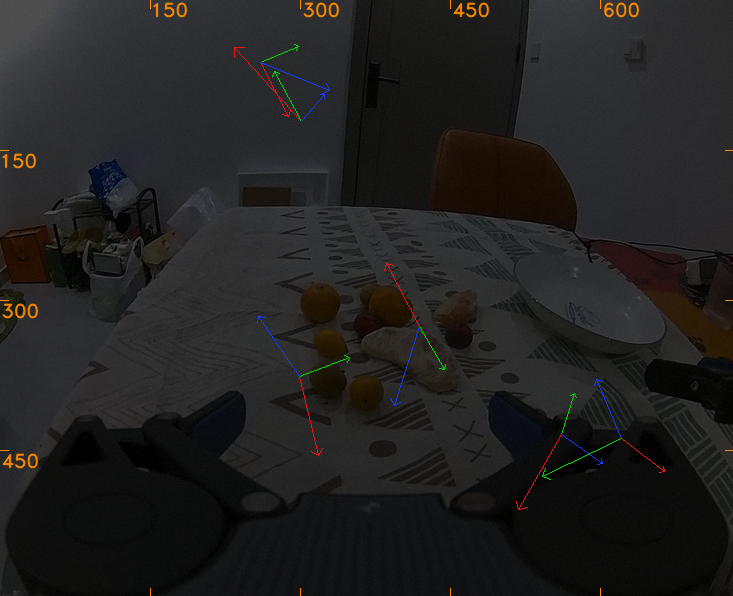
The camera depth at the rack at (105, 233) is 156.7 cm.
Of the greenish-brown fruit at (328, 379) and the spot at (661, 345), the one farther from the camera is the spot at (661, 345).
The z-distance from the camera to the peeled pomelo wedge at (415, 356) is 30.2 cm.
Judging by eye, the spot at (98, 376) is 25.0 cm from the camera.
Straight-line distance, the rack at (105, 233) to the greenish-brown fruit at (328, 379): 191.5 cm.
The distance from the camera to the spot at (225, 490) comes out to 6.0 cm.
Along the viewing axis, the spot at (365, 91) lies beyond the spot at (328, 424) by 134.7 cm.
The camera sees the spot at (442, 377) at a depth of 28.4 cm.
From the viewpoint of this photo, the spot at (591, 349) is 34.8 cm away.
